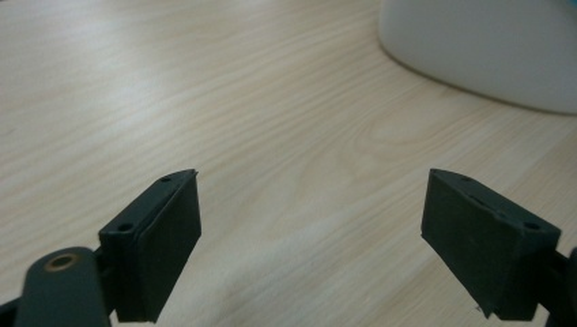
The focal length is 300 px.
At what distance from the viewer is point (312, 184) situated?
0.165 m

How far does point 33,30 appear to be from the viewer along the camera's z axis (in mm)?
253

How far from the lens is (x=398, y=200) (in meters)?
0.160

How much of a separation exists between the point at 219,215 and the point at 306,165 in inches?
2.23

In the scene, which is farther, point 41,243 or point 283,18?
point 283,18

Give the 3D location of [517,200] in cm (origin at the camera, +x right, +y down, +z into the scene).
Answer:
(12.6, 2.0, 16.1)

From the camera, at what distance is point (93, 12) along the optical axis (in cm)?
27.2

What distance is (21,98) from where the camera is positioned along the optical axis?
202 millimetres

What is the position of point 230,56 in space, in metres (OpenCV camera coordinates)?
(-0.046, -0.085, 0.235)

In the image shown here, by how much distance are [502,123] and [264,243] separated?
177 mm

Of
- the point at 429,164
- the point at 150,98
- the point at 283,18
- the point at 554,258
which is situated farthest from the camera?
the point at 283,18

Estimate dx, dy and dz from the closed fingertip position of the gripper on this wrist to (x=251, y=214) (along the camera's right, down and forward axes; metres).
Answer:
(-0.029, 0.019, 0.040)

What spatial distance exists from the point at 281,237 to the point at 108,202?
0.308 feet

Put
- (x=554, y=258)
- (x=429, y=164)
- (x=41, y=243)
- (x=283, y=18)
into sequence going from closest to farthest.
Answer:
(x=554, y=258) < (x=41, y=243) < (x=429, y=164) < (x=283, y=18)

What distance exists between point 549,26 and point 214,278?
0.737ft

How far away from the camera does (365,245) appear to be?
0.145 meters

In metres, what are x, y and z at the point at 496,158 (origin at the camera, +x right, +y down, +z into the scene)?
(0.126, -0.003, 0.178)

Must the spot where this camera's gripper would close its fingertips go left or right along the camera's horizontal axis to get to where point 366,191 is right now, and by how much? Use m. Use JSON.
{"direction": "right", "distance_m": 0.033}

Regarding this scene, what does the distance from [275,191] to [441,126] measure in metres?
0.120

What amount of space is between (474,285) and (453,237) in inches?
0.49

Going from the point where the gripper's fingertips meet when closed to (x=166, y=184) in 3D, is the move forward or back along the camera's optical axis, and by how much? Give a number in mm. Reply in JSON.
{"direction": "back", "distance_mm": 31}

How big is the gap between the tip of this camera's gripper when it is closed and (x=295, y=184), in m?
0.051

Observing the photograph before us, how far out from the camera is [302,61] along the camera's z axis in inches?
9.14

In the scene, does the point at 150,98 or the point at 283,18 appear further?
the point at 283,18

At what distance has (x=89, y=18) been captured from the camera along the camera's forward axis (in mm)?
266

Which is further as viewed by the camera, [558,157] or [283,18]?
[283,18]

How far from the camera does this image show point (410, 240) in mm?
147
